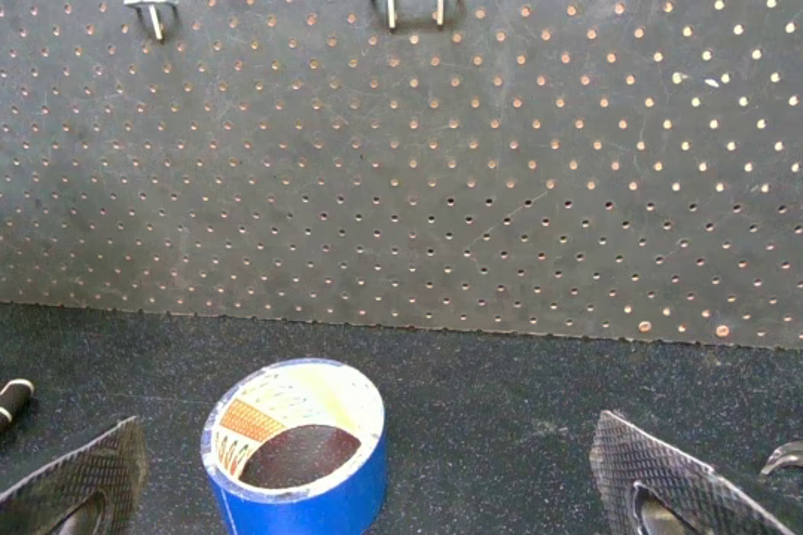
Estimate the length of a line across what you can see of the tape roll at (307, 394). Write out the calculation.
Physical size: about 8.5 cm
Edge pixels: (201, 446), (384, 446)
Apparent size = 384 - 201 = 183 px
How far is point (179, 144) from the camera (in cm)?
35.3
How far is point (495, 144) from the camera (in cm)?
31.3
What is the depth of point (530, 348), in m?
0.357
